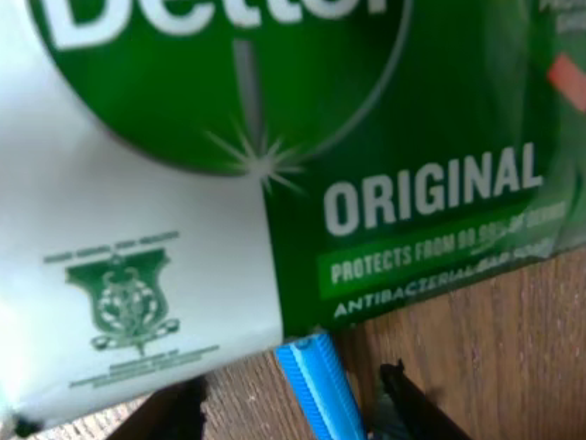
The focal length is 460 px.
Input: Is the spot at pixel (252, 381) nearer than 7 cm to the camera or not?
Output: no
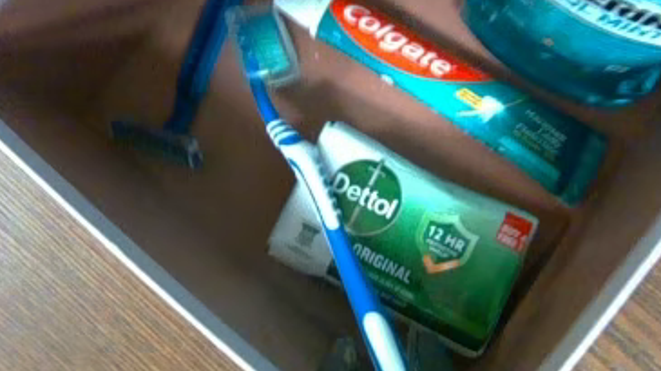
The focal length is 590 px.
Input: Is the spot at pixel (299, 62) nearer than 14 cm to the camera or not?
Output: no
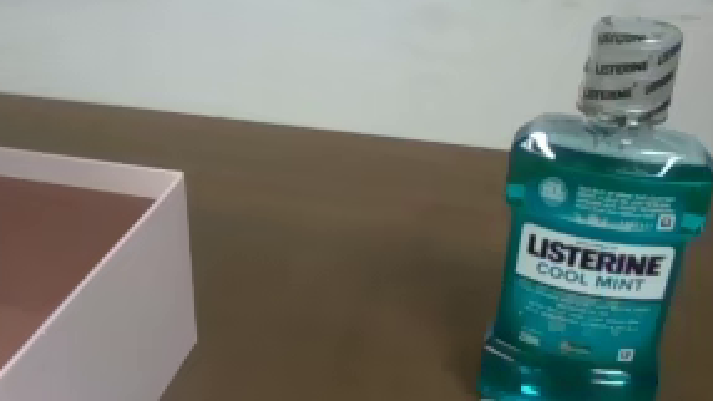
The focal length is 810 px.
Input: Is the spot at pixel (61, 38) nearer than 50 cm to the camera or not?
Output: no
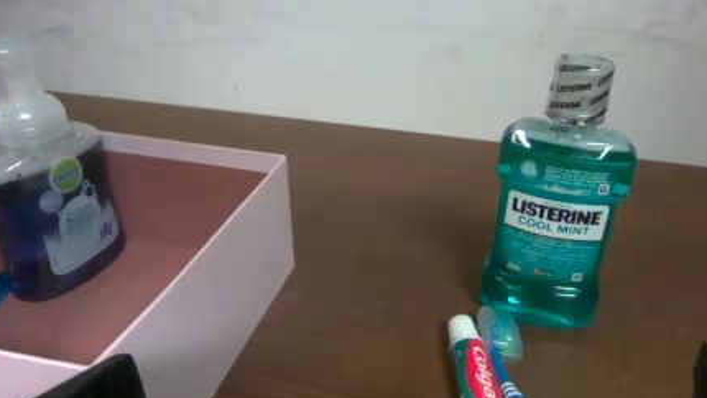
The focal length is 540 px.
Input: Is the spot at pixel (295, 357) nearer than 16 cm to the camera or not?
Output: no
